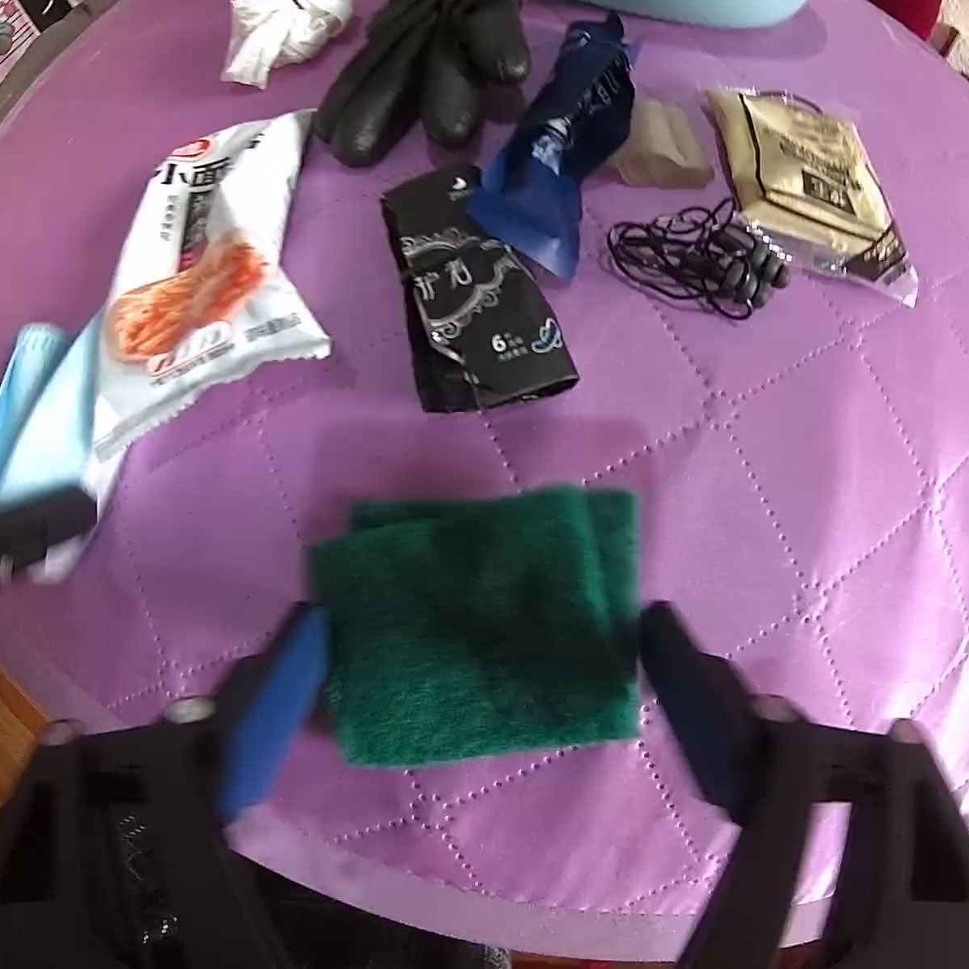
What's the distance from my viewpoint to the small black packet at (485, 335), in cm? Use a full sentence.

The small black packet at (485, 335) lies at roughly 11.4 centimetres from the camera.

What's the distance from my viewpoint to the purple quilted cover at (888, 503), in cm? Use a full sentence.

The purple quilted cover at (888, 503) lies at roughly 11.7 centimetres from the camera.

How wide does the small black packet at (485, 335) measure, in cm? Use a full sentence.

The small black packet at (485, 335) is approximately 3.3 centimetres in width.

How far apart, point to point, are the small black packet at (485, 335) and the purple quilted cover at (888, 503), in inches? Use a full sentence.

The purple quilted cover at (888, 503) lies at a distance from the small black packet at (485, 335) of about 5.1 inches.

